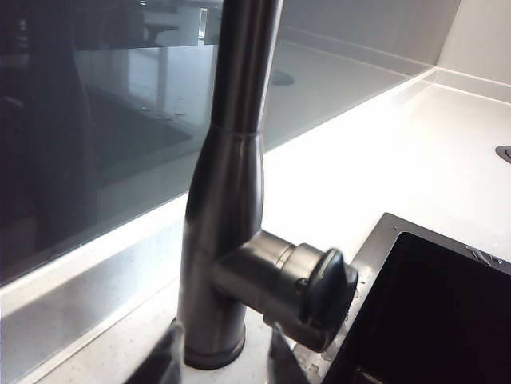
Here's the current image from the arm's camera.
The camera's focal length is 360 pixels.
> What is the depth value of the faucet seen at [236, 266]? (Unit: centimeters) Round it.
Maybe 18 centimetres.
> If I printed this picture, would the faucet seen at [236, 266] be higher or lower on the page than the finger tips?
In the picture, the faucet seen at [236, 266] appears higher than the finger tips.
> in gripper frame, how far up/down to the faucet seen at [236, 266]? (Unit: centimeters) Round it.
Shift 4 centimetres down.
